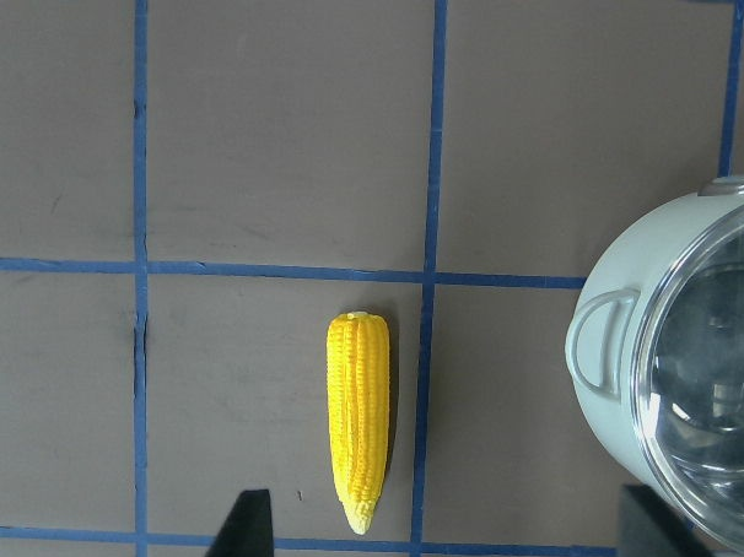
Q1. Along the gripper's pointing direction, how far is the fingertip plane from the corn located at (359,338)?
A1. 10.8 in in the pointing direction.

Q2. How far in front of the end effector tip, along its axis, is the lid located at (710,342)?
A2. Approximately 10.9 in.

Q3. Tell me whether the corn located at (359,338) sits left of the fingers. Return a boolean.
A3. True

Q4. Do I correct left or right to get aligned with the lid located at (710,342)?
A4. I'd say right.

